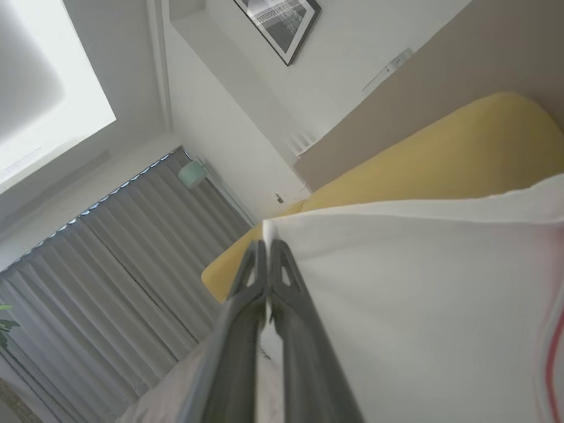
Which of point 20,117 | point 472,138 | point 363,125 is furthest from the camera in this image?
point 20,117

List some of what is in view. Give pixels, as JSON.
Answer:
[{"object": "garment", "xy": [419, 318]}]

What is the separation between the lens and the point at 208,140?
2.908 m

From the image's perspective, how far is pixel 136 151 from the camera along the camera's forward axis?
140.06 inches

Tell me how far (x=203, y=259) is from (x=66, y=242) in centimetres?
160.4

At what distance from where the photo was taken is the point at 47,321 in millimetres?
2952

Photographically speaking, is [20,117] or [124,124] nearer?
[20,117]

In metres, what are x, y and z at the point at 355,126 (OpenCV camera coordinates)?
(0.330, -0.388, 1.335)

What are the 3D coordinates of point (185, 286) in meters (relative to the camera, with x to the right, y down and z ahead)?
(-1.217, 0.942, 3.503)

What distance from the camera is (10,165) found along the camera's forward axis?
234.8 centimetres

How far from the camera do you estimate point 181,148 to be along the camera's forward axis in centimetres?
378.4

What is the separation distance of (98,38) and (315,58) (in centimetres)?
159.5

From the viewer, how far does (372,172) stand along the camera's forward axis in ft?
3.462

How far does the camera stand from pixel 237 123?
2188mm

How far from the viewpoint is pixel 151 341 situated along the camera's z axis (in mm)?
3250

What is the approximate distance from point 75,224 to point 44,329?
123.1 cm

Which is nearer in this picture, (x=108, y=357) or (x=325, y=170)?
(x=325, y=170)

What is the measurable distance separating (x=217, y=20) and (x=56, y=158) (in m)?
2.021
